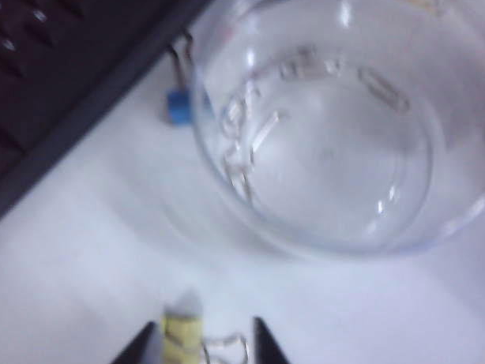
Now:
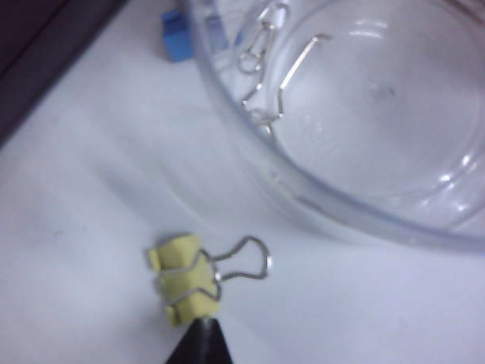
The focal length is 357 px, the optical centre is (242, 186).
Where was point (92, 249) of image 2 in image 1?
[104, 268]
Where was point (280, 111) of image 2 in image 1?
[252, 165]
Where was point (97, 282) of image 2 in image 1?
[107, 294]
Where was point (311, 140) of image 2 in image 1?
[275, 187]
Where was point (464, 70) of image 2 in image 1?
[382, 141]
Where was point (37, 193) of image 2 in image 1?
[62, 223]
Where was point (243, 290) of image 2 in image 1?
[223, 300]
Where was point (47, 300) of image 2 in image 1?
[66, 309]
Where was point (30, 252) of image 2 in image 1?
[53, 270]
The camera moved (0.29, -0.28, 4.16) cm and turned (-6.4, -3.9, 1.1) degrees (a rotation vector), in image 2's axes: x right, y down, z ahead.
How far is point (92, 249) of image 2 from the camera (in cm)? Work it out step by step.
Match in image 1: (104, 268)
Lens distortion: small
Corrected for the turn = (104, 268) rotated by (6.4, 3.9, -1.1) degrees = (135, 228)
Disparity in x = 135 - 92 = 43 px
Pixels from centre = 135 - 242 = -107 px
Depth = (focal length * move right - pixels from centre * move ahead) / disparity = (357 * 0.29 - (-107) * 4.16) / 43 = (103.53 - (-445.12)) / 43 = 548.65 / 43 = 12.8 cm
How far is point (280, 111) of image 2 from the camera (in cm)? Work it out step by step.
Match in image 1: (252, 165)
Lens distortion: small
Corrected for the turn = (252, 165) rotated by (6.4, 3.9, -1.1) degrees = (276, 124)
Disparity in y = 124 - 111 = 13 px
Pixels from centre = 124 - 186 = -62 px
Depth = (focal length * move down - pixels from centre * move ahead) / disparity = (357 * (-0.28) - (-62) * 4.16) / 13 = (-99.96 - (-257.92)) / 13 = 157.96 / 13 = 12.2 cm
